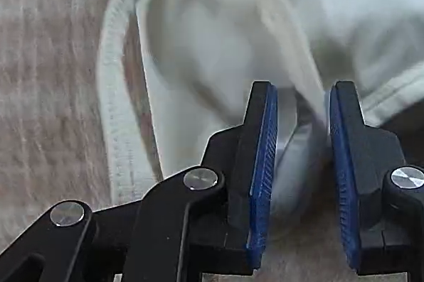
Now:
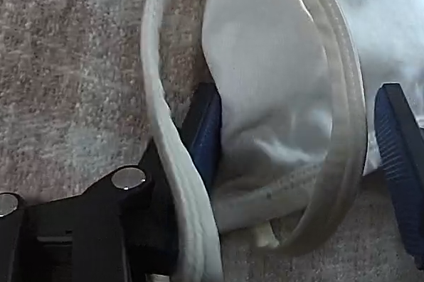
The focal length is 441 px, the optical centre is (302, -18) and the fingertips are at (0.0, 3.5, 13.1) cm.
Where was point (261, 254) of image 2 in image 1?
[311, 256]
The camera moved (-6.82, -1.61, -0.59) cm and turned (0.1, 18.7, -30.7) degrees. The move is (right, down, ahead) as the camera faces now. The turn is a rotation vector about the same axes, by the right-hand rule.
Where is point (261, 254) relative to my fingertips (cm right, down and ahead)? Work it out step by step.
Match in image 1: (311, 256)
Lens distortion: large, but it has little effect on this depth
With the camera's turn undone = (311, 256) rotated by (-0.1, -18.7, 30.7) degrees = (8, 208)
Parallax in x = 8 - 261 = -253 px
Pixels from centre = 8 - 302 = -294 px
Depth = (focal length · move right - pixels from centre · move ahead) / parallax = (441 · (-6.82) - (-294) · (-0.59)) / (-253) = (-3007.62 - 173.46) / (-253) = -3181.08 / (-253) = 12.6 cm
Right of the camera ≈ -1.4 cm
Down from the camera ≈ 9.1 cm
From the fingertips = (right, down, depth) - fingertips = (-1.4, 9.1, 12.6) - (0.0, 3.5, 13.1) = (-1.4, 5.6, -0.5) cm
If I closed now, would that point be between the fingertips? no
